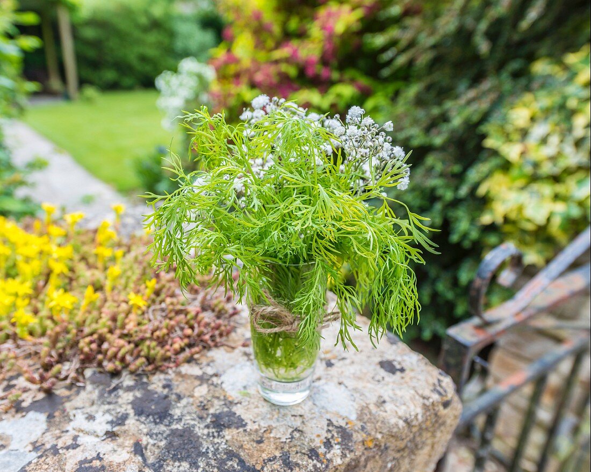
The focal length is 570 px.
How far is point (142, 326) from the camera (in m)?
0.57
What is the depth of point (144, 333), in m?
0.57
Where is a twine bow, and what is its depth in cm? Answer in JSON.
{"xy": [284, 317], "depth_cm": 45.4}
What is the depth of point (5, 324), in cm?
58.3
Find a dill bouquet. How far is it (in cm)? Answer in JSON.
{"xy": [295, 230], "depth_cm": 41.1}
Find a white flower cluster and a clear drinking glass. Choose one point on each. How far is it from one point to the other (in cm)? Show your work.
White flower cluster: at (348, 139), depth ≈ 43.1 cm
Clear drinking glass: at (283, 345), depth ≈ 47.6 cm
Offset across the image ≈ 17.3 cm
Depth offset = 47.6 - 43.1 = 4.5 cm
Straight-line distance = sqrt(offset across the image^2 + depth offset^2) = sqrt(17.3^2 + 4.5^2) = 17.9 cm
